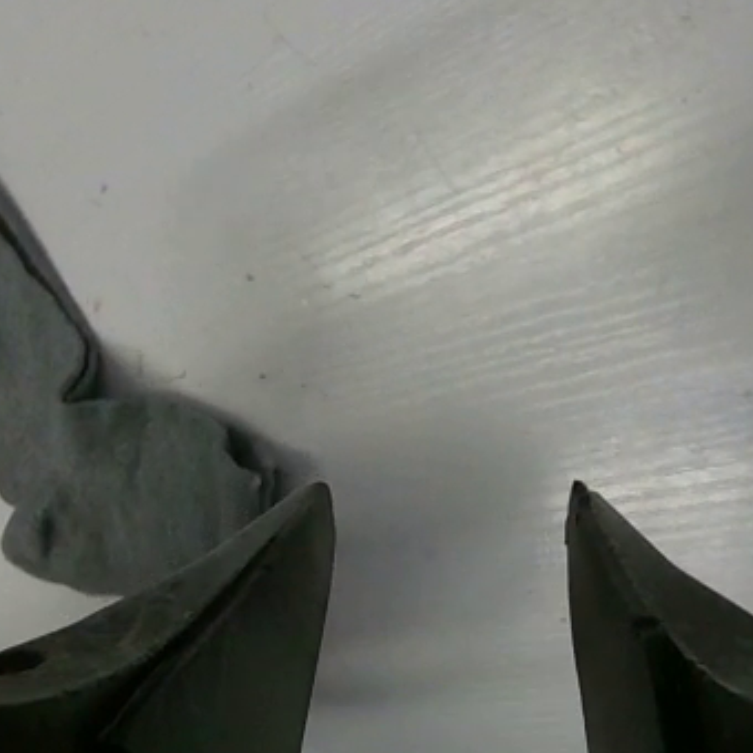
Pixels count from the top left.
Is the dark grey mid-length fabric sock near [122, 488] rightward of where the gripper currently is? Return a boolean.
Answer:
false
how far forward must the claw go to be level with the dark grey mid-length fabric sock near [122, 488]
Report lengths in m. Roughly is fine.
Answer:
0.10 m
